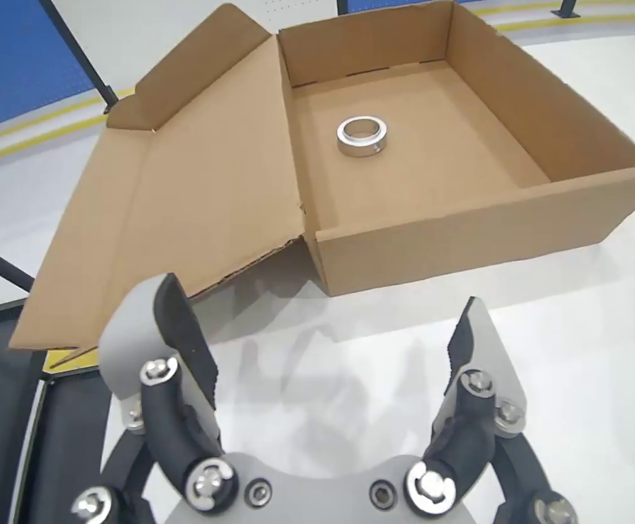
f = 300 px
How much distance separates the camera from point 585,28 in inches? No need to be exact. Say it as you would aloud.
sixty-nine inches
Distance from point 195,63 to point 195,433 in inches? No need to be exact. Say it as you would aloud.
seventeen inches
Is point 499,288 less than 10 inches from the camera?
yes
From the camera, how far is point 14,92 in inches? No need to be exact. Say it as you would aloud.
sixty-nine inches
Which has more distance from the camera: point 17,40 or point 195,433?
point 17,40
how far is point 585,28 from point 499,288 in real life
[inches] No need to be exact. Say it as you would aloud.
one hundred three inches
